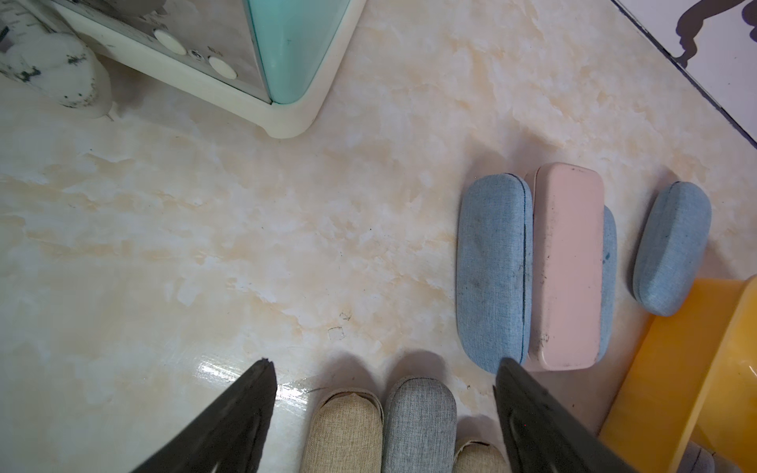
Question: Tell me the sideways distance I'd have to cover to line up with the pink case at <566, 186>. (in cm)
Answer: 15.4 right

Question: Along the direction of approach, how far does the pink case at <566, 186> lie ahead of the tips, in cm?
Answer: 14.8

